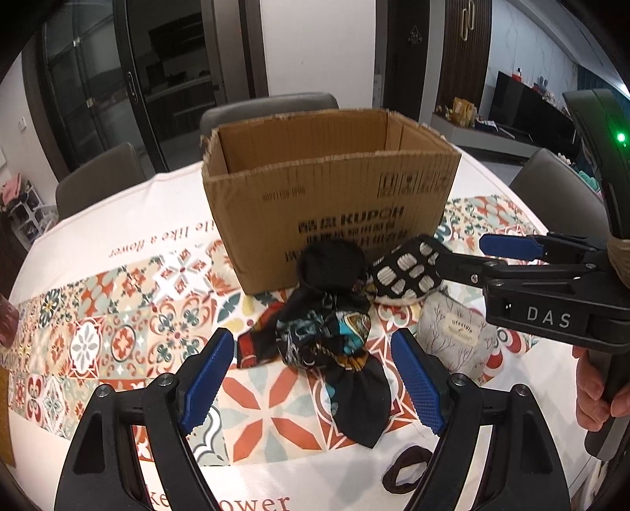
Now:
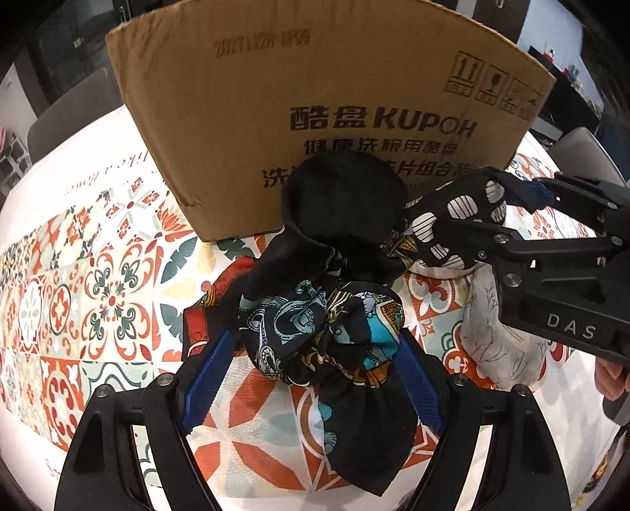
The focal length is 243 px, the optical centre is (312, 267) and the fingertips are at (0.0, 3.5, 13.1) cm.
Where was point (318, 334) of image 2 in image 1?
[317, 335]
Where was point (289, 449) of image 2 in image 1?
[309, 418]
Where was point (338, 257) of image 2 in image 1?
[329, 297]
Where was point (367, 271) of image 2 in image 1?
[347, 304]
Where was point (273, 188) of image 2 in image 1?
[291, 261]
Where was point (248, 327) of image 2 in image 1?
[281, 338]
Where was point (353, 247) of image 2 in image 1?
[338, 291]
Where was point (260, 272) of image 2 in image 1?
[287, 309]
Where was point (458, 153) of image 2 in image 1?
[397, 226]
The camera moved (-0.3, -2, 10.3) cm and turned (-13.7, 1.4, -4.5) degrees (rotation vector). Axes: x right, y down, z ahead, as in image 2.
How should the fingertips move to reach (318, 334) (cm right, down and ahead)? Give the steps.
In image 1: (317, 335)
Lens distortion: small
Without the rotation = (317, 335) rotated by (13.7, -1.4, 4.5) degrees = (308, 275)
Disparity in y = 275 - 334 = -59 px
Pixels from centre = 275 - 267 = 8 px
Depth = (focal length * move down - pixels from centre * move ahead) / disparity = (243 * (-2) - 8 * 10.3) / (-59) = (-486 - 82.4) / (-59) = -568.4 / (-59) = 9.6 cm
Right of the camera = (x - centre x) * depth / focal length = (318 - 312) * 9.6 / 243 = 0.2 cm
Down from the camera = (y - centre y) * depth / focal length = (334 - 267) * 9.6 / 243 = 2.6 cm
From the fingertips = (right, down, depth) - fingertips = (0.2, 2.6, 9.6) - (0.0, 3.5, 13.1) = (0.2, -0.9, -3.5) cm
Between the fingers? maybe
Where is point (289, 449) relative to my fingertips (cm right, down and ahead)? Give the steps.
In image 1: (309, 418)
Lens distortion: too large to triangulate
Estimated depth: about 11.4 cm
Right of the camera: about -1.3 cm
Down from the camera: about 10.8 cm
From the fingertips = (right, down, depth) - fingertips = (-1.3, 10.8, 11.4) - (0.0, 3.5, 13.1) = (-1.3, 7.3, -1.7) cm
Between the fingers? no
